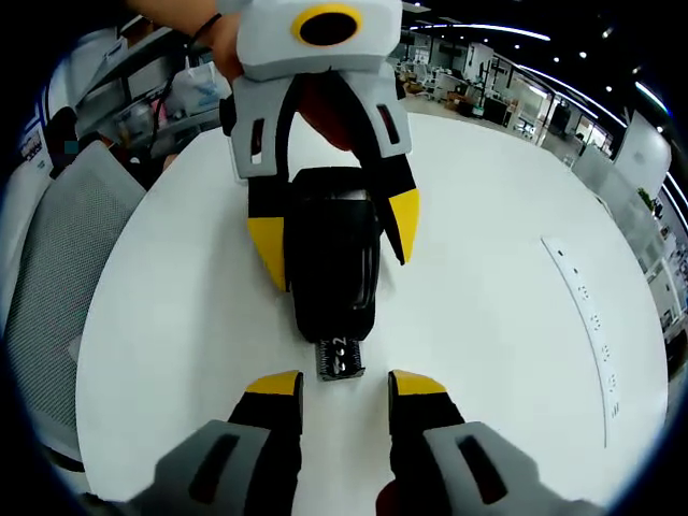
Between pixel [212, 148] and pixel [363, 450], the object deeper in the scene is pixel [212, 148].
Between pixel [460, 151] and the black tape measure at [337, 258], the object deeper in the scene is pixel [460, 151].
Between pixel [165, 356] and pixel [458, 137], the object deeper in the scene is pixel [458, 137].
